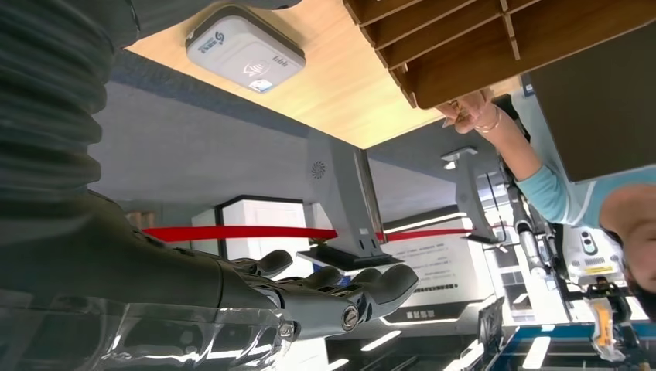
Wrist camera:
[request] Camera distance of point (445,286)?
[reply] 773.1 centimeters
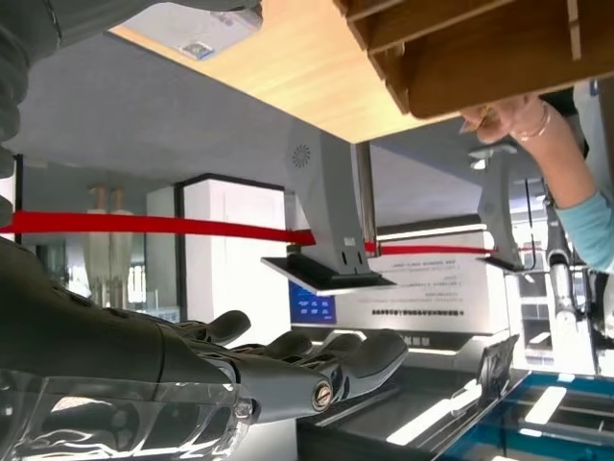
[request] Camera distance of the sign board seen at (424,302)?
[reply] 815.5 centimeters
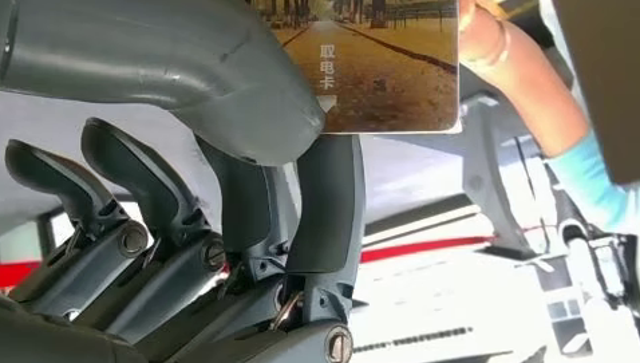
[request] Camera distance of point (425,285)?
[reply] 818.2 centimeters
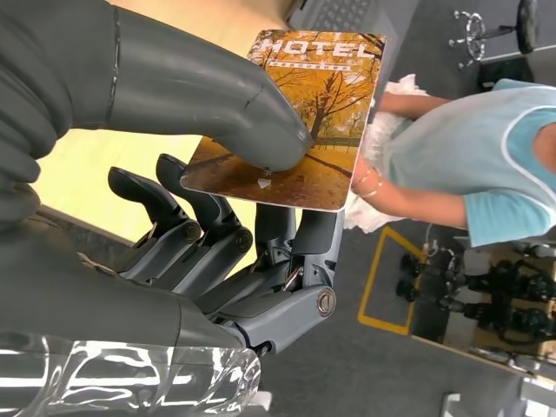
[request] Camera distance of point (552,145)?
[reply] 70.2 centimeters
